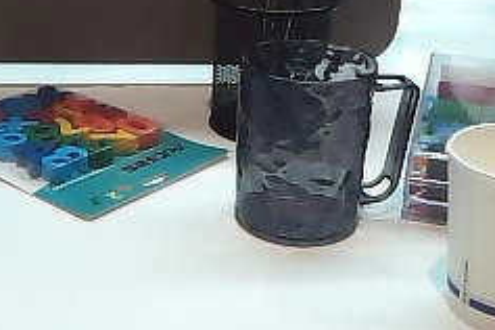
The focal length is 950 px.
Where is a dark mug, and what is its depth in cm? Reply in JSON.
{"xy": [305, 95], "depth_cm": 49.1}
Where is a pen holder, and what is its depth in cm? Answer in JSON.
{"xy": [253, 9], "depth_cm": 62.4}
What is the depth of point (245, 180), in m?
0.537
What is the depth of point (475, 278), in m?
0.451
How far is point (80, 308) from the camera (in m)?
0.463
